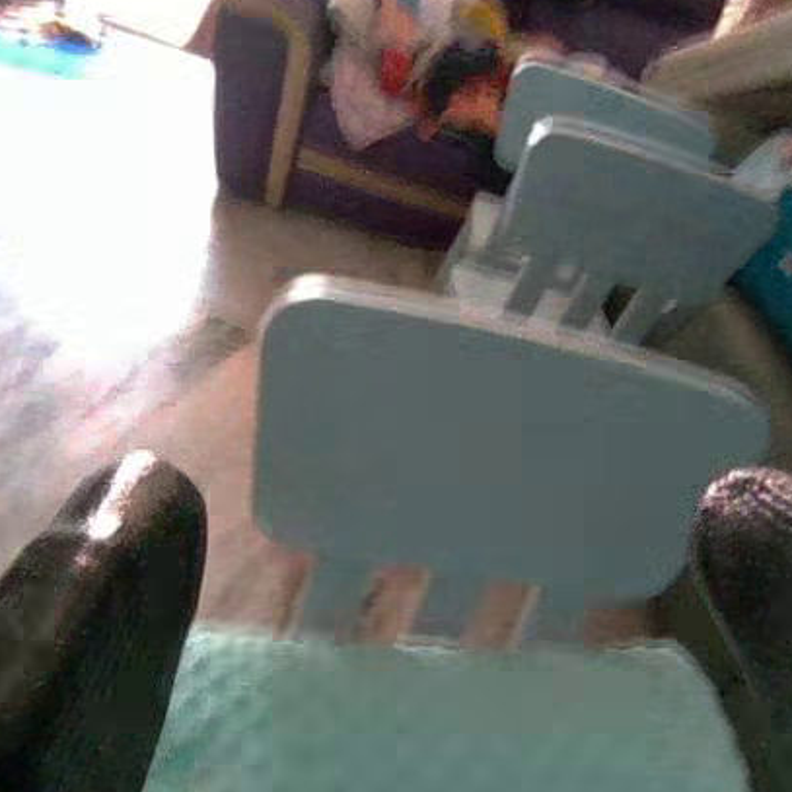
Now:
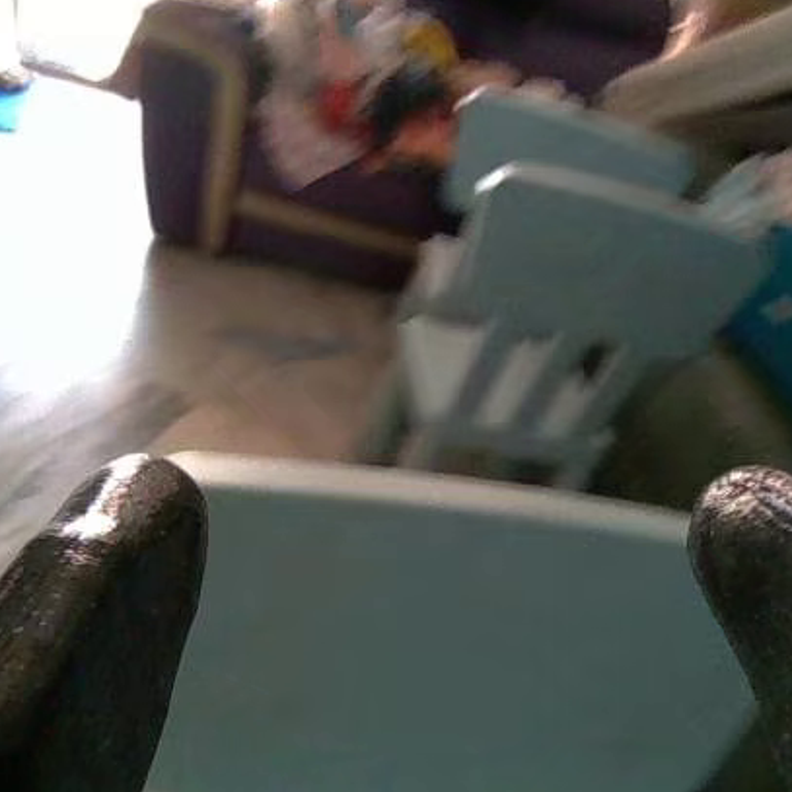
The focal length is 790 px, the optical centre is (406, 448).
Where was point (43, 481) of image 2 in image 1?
[128, 390]
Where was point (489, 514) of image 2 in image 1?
[522, 343]
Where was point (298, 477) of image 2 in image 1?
[391, 306]
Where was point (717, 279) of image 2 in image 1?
[727, 231]
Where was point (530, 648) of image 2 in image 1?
[545, 452]
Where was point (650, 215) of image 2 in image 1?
[671, 170]
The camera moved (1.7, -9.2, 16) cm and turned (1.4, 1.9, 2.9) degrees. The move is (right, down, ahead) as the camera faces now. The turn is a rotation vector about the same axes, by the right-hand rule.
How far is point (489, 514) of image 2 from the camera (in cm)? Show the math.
Match in image 1: (522, 343)
Lens distortion: small
With the camera's turn undone = (522, 343) rotated by (-1.4, -1.9, -2.9) degrees = (490, 358)
Shift in y = 358 − 514 = -156 px
Pixels from centre = 358 − 448 = -90 px
Depth = (focal length × move down − pixels from centre × move ahead) / shift = (790 × (-9.2) − (-90) × 16) / (-156) = (-7268 − (-1440)) / (-156) = -5828 / (-156) = 37.4 cm
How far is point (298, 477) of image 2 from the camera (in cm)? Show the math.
Match in image 1: (391, 306)
Lens distortion: small
With the camera's turn undone = (391, 306) rotated by (-1.4, -1.9, -2.9) degrees = (358, 327)
Shift in y = 327 − 477 = -150 px
Pixels from centre = 327 − 448 = -121 px
Depth = (focal length × move down − pixels from centre × move ahead) / shift = (790 × (-9.2) − (-121) × 16) / (-150) = (-7268 − (-1936)) / (-150) = -5332 / (-150) = 35.5 cm
